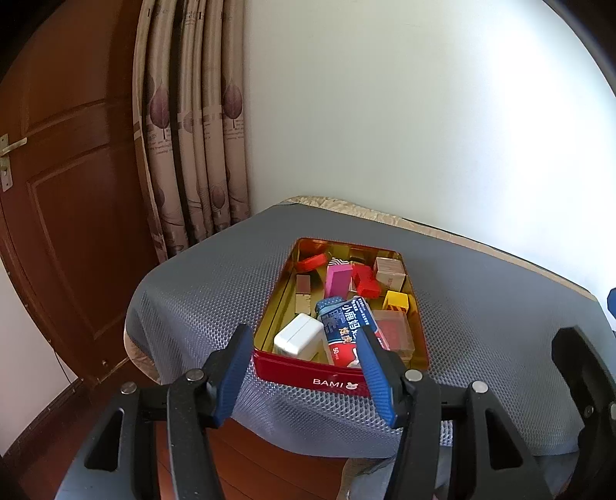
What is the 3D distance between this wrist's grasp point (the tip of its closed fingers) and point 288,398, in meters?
0.16

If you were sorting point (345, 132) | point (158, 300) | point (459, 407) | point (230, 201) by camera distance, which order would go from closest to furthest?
point (459, 407) → point (158, 300) → point (345, 132) → point (230, 201)

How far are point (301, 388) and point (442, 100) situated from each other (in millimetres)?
757

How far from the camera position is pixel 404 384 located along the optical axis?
0.07 metres

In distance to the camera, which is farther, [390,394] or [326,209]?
[326,209]

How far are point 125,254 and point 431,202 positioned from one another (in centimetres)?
107.5

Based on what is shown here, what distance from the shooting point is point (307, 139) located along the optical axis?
2.417ft

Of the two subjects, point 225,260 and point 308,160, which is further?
point 308,160

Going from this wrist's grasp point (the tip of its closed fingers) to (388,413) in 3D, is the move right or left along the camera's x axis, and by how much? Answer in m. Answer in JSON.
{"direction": "right", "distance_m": 0.029}

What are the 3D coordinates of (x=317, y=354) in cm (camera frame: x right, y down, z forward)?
(1.4, 9.7, 24.1)

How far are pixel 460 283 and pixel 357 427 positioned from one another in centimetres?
33.7

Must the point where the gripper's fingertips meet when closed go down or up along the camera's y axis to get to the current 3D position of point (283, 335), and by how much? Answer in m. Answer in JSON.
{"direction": "down", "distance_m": 0.036}

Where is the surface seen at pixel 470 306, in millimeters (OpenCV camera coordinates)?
(293, 74, 334)

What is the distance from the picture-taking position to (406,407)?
0.06 m

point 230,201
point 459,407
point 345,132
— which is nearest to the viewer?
point 459,407

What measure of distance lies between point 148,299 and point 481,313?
0.60 metres

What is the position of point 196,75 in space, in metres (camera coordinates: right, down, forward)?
(-0.353, -0.619, 0.523)

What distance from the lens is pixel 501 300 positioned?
34.1cm

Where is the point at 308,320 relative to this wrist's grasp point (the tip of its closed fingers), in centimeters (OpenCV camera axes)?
(0.5, 2.3, 10.9)

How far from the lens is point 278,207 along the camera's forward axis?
683mm

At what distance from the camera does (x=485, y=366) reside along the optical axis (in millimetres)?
229

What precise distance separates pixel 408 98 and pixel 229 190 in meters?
0.74

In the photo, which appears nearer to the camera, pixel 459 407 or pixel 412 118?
pixel 459 407

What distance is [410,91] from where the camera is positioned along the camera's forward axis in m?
0.50

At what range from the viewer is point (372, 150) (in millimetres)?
649

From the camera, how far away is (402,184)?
65.2cm

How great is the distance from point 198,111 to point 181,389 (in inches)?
33.61
